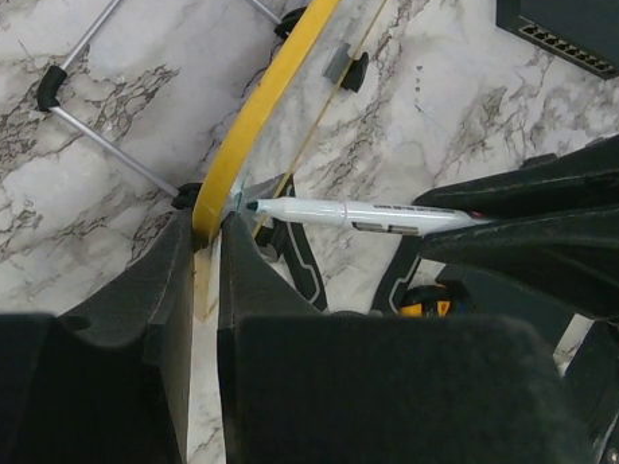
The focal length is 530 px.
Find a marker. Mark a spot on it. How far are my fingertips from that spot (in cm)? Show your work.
Where the fingertips would meet: pixel (210, 225), depth ≈ 14.9 cm
Marker: pixel (372, 218), depth ≈ 17.4 cm
Forward = object depth - fingertip depth = 17.4 - 14.9 = 2.5 cm
Right of the fingertips ≈ 5.2 cm
Down from the fingertips ≈ 0.1 cm
Total distance = √(forward² + right² + down²) = √(2.5² + 5.2² + 0.1²) = 5.8 cm
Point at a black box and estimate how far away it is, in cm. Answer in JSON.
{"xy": [560, 3], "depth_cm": 48.1}
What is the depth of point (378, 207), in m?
0.176
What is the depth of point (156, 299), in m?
0.086
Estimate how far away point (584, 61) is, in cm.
50.4
